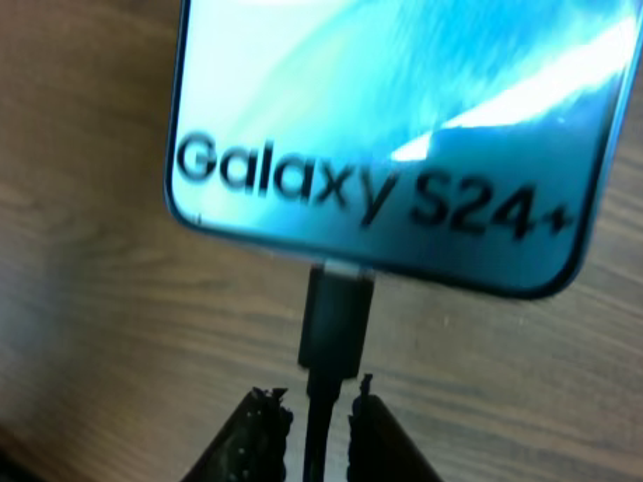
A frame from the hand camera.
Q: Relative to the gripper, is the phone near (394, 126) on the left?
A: no
